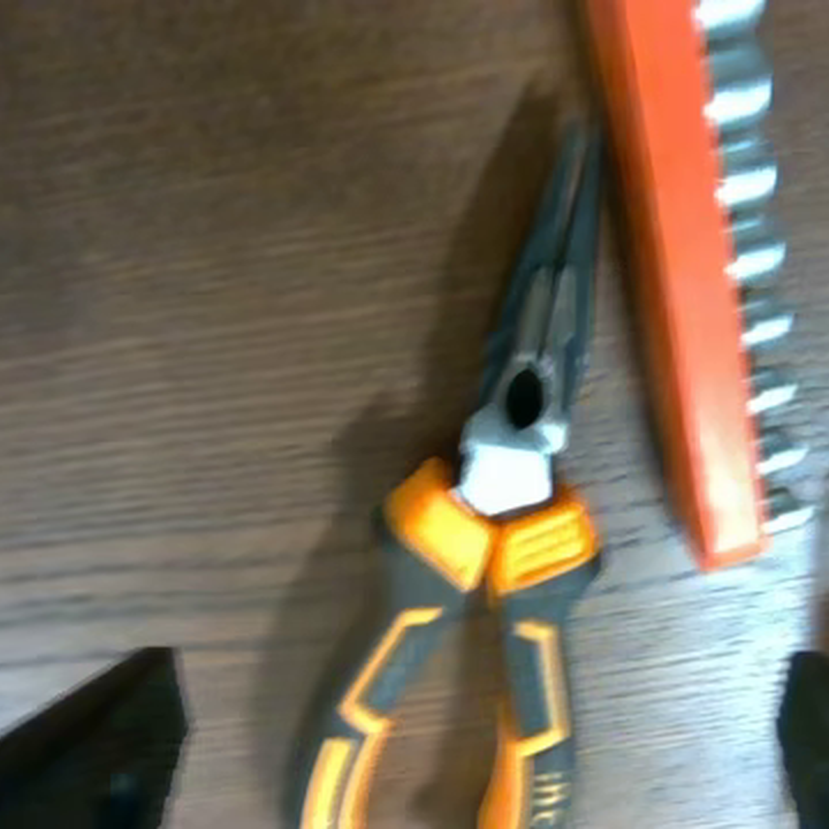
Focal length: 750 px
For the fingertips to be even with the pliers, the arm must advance 4.1 centimeters.
